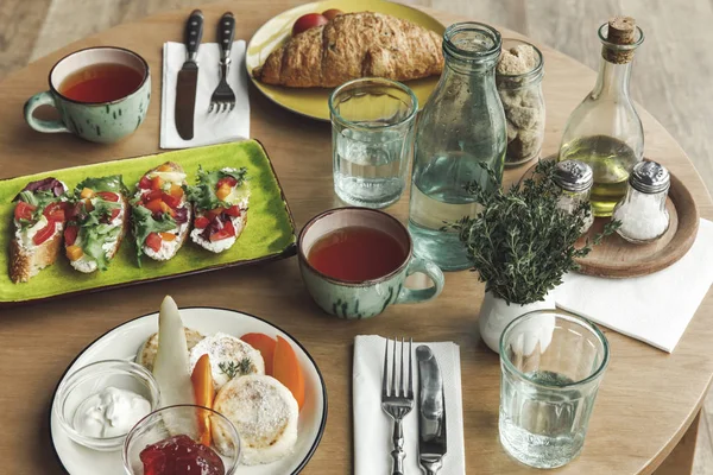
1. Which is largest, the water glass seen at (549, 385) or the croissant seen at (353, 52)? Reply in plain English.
I'd go with the croissant.
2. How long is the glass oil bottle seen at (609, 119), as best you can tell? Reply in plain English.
About 159 millimeters.
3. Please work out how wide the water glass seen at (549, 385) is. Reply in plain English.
Maybe 66 millimeters.
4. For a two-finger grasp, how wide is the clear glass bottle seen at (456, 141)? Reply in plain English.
That'd be about 70 millimeters.
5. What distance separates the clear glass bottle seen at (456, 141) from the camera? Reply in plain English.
That's 1081 millimeters.
